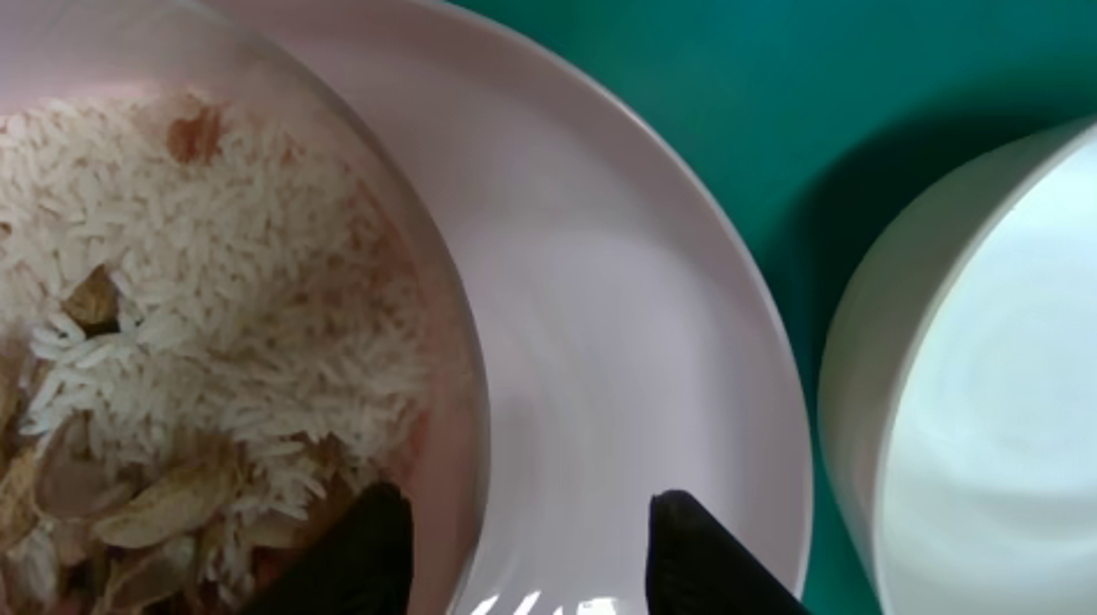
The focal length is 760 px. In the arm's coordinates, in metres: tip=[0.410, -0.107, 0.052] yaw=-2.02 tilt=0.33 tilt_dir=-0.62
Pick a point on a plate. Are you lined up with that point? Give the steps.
Plate: at (646, 391)
Spot straight below the gripper: (511, 390)
Error right in the picture ≈ 0.027 m
Error up in the picture ≈ 0.000 m
Picture right, in the arm's axes = (cos(yaw), sin(yaw)) = (cos(-2.02), sin(-2.02)) = (-0.434, -0.901)
Picture up, in the arm's axes = (-sin(yaw), cos(yaw)) = (0.901, -0.434)
Move = error right × picture right + error up × picture up = 0.027 × (-0.434, -0.901) + 0.000 × (0.901, -0.434) = (-0.012, -0.024) m
Target = tip + move = (0.410, -0.107) + (-0.012, -0.024) = (0.398, -0.131) m
Length of the move = √((-0.012)² + (-0.024)²) = 0.027 m
Lined up (within 0.02 m)? 0.027 ≥ 0.02, so no
